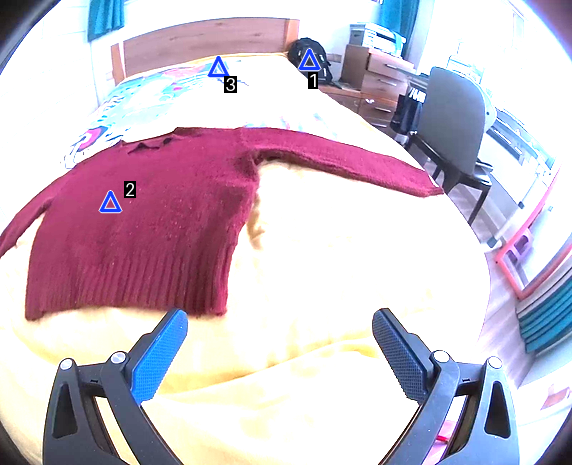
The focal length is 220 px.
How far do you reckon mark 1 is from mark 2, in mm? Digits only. 1728
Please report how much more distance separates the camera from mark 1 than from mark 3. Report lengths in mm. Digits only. 188
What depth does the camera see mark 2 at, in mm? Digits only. 302
